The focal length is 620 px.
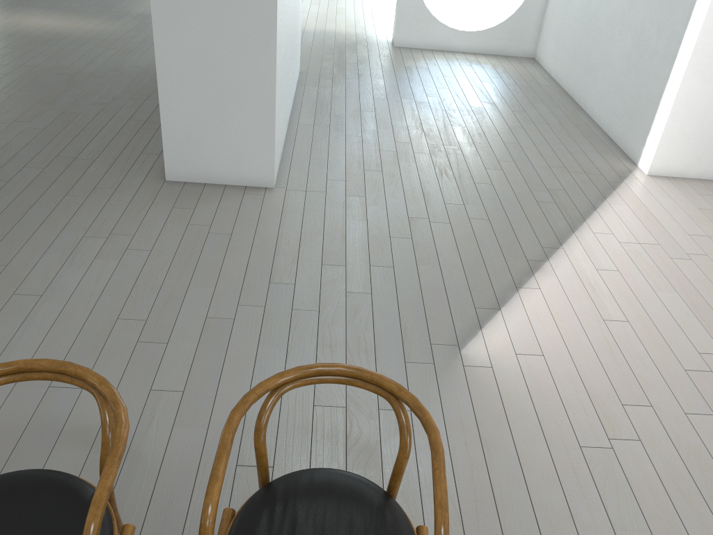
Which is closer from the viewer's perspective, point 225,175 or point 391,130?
point 225,175

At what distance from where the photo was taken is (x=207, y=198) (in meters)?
3.85

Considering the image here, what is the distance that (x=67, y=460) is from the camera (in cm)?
216

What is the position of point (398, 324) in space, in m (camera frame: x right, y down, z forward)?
(0.20, 0.36, 2.96)

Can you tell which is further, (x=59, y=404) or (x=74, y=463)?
(x=59, y=404)

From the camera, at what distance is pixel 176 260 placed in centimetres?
325

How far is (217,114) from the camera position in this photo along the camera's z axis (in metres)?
3.79

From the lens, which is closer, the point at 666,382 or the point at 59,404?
the point at 59,404

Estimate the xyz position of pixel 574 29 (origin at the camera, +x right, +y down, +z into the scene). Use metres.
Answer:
(2.26, -2.28, 6.41)

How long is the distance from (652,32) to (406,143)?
6.91ft

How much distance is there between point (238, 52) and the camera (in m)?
3.59

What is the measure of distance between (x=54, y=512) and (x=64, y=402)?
100 centimetres

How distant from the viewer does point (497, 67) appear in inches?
280

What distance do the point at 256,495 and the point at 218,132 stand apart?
2.73 meters

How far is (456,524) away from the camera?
6.81 ft

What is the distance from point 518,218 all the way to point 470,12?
6836mm

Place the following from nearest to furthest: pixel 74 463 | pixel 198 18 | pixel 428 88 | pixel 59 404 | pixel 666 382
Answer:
1. pixel 74 463
2. pixel 59 404
3. pixel 666 382
4. pixel 198 18
5. pixel 428 88

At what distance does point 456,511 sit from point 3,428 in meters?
1.65

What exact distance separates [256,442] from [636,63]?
4.77 metres

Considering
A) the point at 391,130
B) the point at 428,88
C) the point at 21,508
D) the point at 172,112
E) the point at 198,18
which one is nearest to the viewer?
the point at 21,508

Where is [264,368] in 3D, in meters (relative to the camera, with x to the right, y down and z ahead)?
(-0.39, 0.51, 2.63)

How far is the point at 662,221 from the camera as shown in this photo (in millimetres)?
4130

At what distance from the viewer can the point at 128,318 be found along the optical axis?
9.28ft
